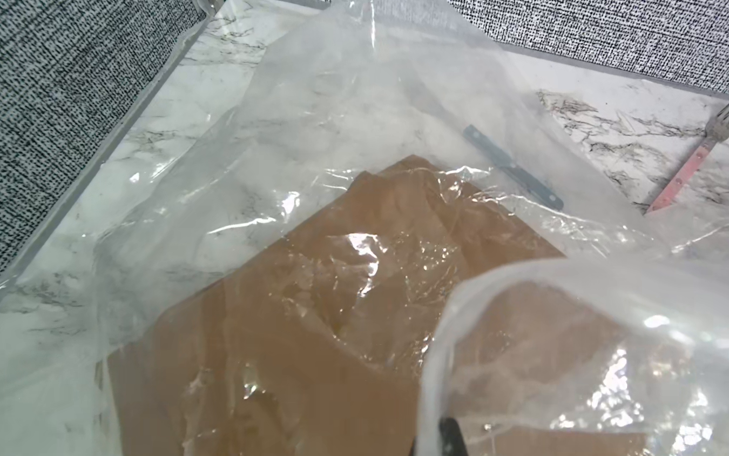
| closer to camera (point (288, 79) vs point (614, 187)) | Point (614, 187). |
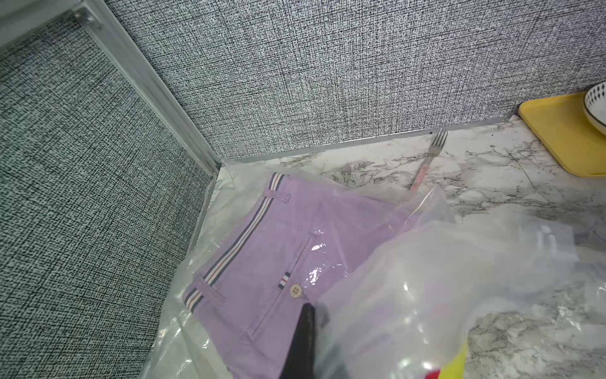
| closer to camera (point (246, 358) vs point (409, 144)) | Point (246, 358). |
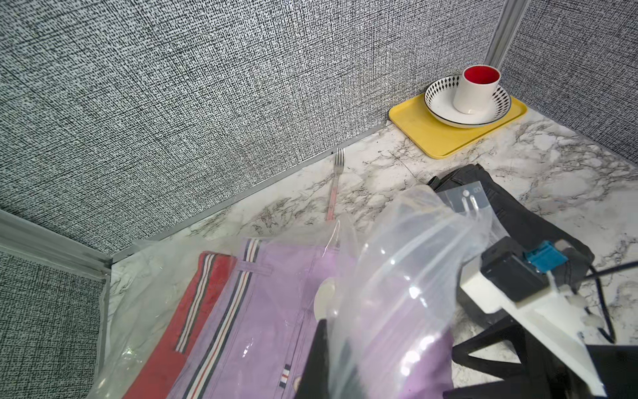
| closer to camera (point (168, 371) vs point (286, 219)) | Point (168, 371). |
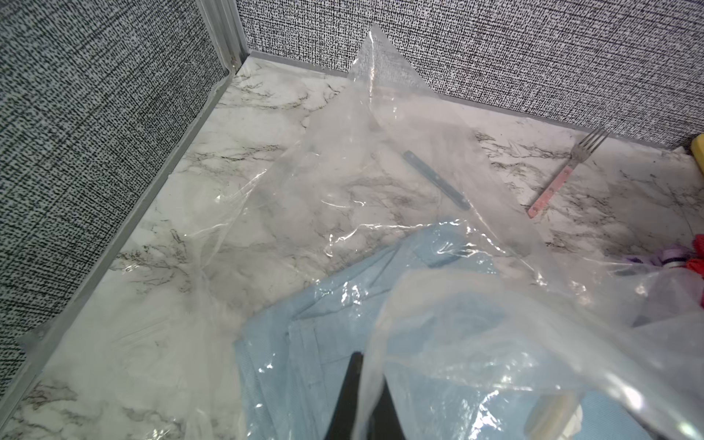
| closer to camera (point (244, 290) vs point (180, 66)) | Point (244, 290). |
